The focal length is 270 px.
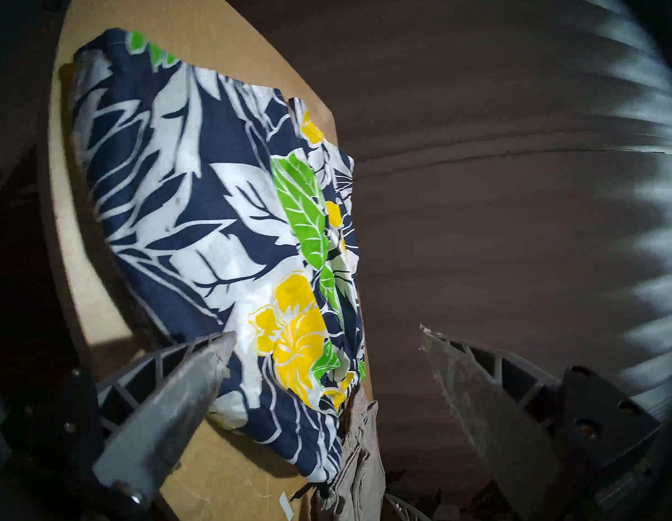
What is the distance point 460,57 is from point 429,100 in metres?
0.22

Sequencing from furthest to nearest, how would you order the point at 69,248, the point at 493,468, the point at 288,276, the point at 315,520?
the point at 315,520
the point at 288,276
the point at 69,248
the point at 493,468

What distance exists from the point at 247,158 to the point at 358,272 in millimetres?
1038

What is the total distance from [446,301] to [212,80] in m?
1.18

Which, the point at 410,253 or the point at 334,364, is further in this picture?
the point at 410,253

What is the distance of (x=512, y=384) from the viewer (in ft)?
0.23

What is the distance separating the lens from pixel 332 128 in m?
0.60

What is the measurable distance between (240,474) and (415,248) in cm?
108.3

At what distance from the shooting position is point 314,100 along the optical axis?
18.98 inches

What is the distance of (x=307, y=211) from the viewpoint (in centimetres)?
32.8

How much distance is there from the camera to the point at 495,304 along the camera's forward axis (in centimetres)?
111.3

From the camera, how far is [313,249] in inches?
13.77

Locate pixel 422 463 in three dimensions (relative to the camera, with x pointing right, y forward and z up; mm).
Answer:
(481, 1323, -1117)

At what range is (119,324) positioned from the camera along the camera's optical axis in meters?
0.12

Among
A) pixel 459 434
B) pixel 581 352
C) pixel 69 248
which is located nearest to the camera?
pixel 69 248

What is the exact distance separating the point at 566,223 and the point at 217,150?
1319mm

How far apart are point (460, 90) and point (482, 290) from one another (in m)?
0.84

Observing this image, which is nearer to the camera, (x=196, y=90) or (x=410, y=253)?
(x=196, y=90)

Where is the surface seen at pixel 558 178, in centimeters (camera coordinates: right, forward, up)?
(91.6, 96.4, 33.9)

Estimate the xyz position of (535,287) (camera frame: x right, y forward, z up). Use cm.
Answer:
(86.0, 106.0, -11.5)

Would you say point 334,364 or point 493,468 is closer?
point 493,468

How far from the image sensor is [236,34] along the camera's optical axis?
0.24 m

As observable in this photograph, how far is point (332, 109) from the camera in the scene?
1117 mm
